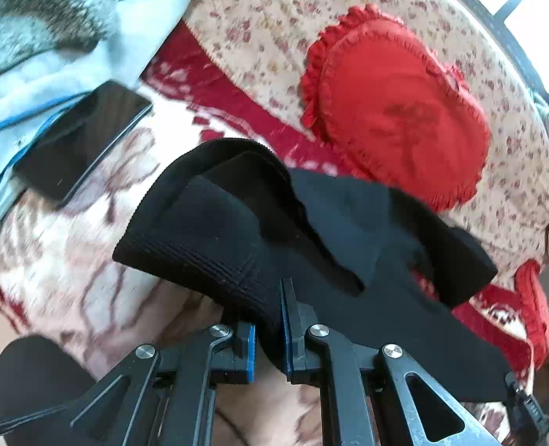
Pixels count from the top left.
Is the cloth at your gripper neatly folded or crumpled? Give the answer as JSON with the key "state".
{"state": "crumpled"}

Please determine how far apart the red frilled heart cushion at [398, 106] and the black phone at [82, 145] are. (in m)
approximately 0.429 m

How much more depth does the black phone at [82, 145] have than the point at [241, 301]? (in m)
approximately 0.070 m

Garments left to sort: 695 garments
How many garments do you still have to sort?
695 garments

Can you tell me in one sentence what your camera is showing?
My gripper is at a dark piece of fabric draped over a floral-patterned surface, with a frilled cushion behind it and a phone off to the left.

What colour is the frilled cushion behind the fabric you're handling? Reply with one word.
Red

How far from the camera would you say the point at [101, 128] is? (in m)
approximately 0.175 m

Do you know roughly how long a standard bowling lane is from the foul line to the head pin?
A standard bowling lane is about 18.3 metres (60 feet) from the foul line to the head pin.

